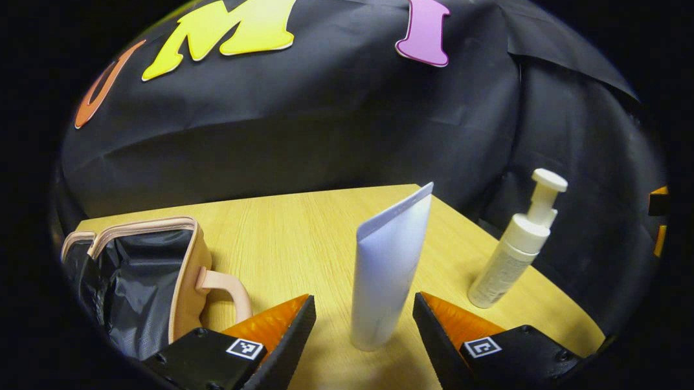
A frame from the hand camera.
- How far is the surface at (213,144) from the surface at (457,103) (cm)? Don't use digits.
- fifty-four centimetres
- Straight-line distance, the surface at (481,222) to the pump bottle located at (519,244) (cm)? Don't use digits.
- fifty-five centimetres
- At what distance from the camera does the white tube located at (388,270) appear (cm)? Don't use digits.
- nine centimetres
- I need to know which is nearer the camera, the wooden table located at (292,234) or the pump bottle located at (519,244).
- the pump bottle
- Depth estimate for the surface at (453,291), please. In cm, please. Don't use digits.
- nineteen centimetres
- How far is the wooden table located at (292,234) located from the white tube located at (388,270) (cm)? Don't use digits.
- twenty-three centimetres
- At what distance from the camera does the surface at (481,222) appear (cm)? Don't use digits.
- fifty-eight centimetres
